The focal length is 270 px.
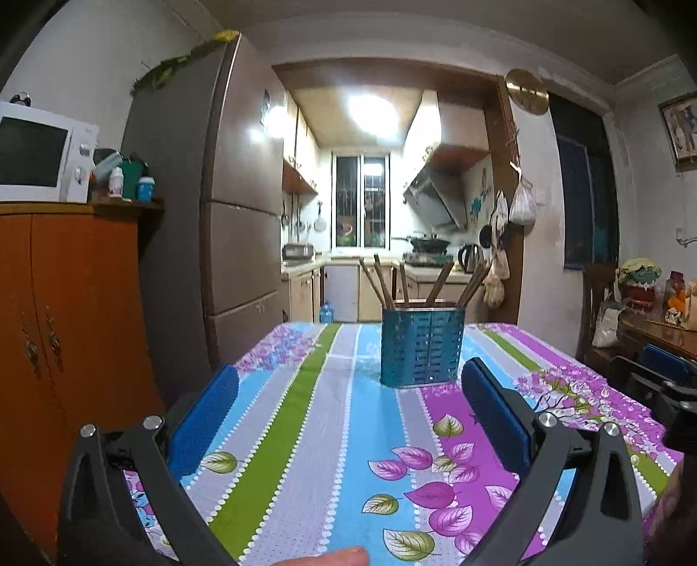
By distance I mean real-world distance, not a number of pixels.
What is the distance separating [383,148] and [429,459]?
370.6cm

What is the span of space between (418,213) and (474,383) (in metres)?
3.478

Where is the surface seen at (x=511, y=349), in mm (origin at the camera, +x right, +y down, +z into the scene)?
(401, 162, 566)

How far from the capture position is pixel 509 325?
2.528ft

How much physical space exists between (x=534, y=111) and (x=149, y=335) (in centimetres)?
237.4

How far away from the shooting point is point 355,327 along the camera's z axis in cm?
80.0

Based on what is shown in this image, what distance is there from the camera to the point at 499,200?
1387mm

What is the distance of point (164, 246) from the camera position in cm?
75.6

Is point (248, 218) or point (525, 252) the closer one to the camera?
point (248, 218)

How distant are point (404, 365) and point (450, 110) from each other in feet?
5.854

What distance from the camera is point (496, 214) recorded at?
1.401m

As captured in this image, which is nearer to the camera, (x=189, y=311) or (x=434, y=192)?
(x=189, y=311)

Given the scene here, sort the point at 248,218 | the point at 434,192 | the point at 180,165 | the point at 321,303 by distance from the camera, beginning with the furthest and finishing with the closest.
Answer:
1. the point at 321,303
2. the point at 434,192
3. the point at 248,218
4. the point at 180,165

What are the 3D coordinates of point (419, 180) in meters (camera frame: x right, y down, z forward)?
(0.679, -0.980, 2.404)

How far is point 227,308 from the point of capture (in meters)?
0.826

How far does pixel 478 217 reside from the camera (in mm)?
1879

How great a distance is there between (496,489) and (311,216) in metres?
3.516

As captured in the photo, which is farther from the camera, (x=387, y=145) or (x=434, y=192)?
(x=387, y=145)

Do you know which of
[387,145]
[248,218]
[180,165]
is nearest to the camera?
[180,165]

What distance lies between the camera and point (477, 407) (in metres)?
0.093

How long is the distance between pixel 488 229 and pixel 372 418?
1.441 meters

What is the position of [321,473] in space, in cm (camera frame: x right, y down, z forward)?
(-3.0, 20.6, 24.0)

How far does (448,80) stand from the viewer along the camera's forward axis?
1284 millimetres
